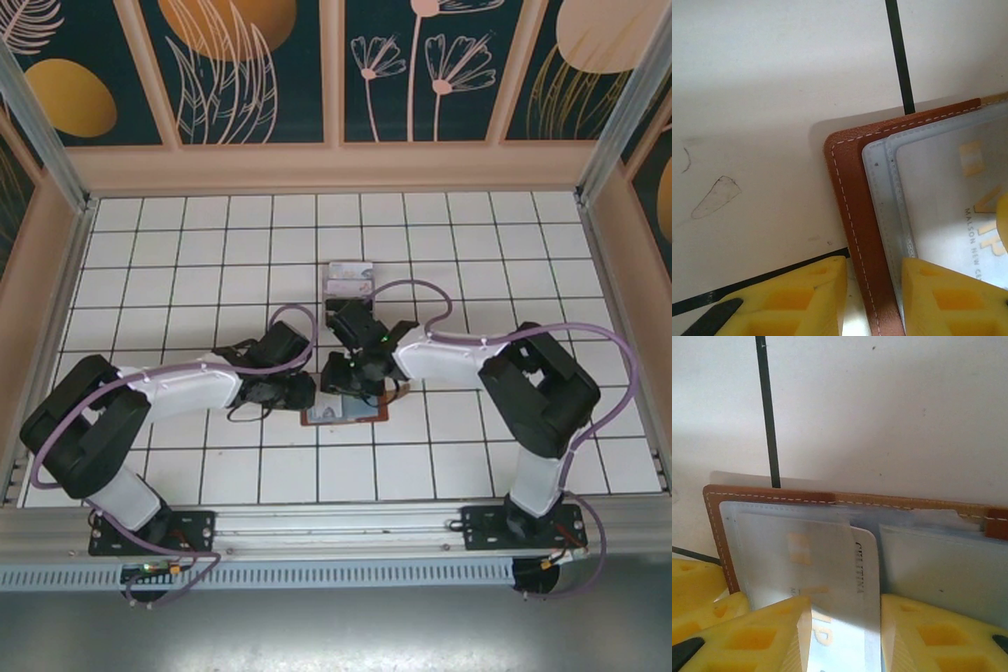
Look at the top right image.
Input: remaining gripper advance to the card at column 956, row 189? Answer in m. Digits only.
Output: 0.013
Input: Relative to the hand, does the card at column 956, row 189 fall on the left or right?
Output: right
